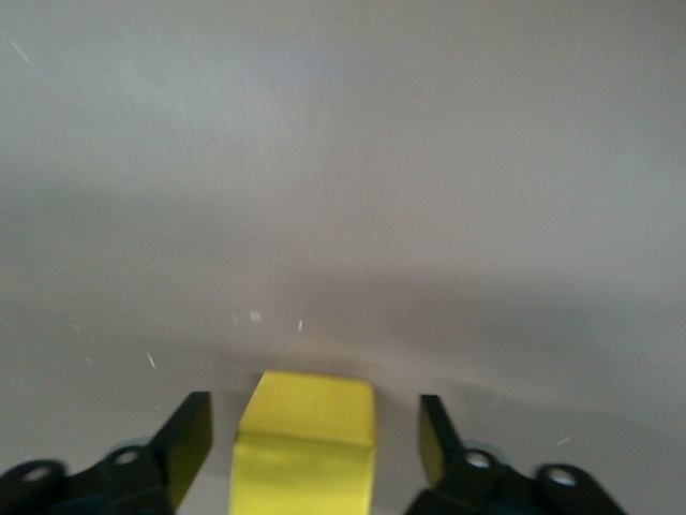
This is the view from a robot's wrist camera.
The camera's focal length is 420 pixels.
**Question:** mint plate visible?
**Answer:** No.

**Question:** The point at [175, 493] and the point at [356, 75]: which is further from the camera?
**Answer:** point at [356, 75]

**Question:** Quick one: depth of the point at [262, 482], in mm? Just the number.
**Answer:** 139

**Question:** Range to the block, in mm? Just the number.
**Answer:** 139

